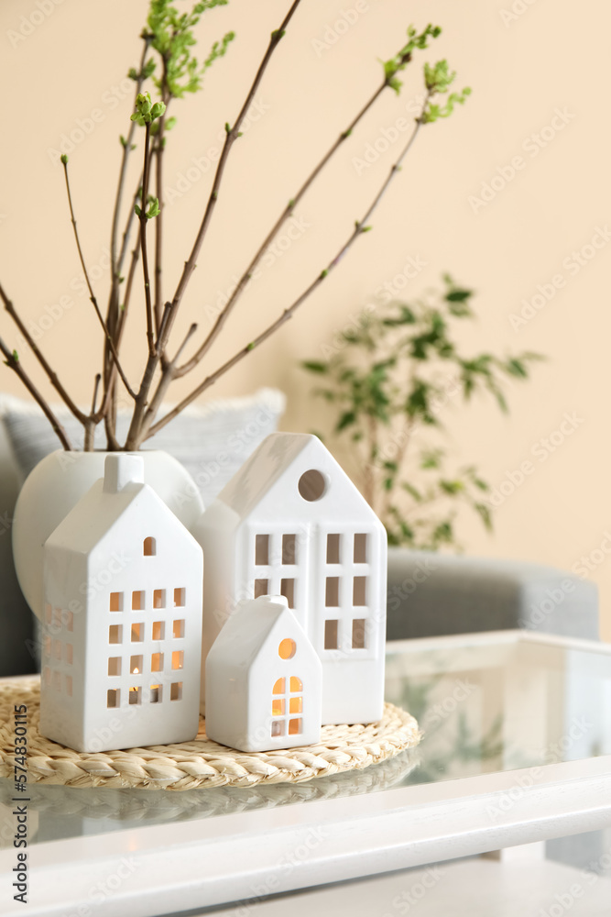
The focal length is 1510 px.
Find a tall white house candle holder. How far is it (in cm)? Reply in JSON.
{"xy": [120, 618], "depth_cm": 91.4}
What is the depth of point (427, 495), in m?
2.531
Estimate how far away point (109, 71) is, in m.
2.131
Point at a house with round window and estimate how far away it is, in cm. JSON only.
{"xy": [304, 565], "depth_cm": 98.5}
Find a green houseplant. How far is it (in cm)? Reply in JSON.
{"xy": [410, 410], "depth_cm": 232.6}
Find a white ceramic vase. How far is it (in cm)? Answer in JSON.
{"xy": [68, 491], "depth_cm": 99.4}
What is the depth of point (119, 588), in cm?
91.3
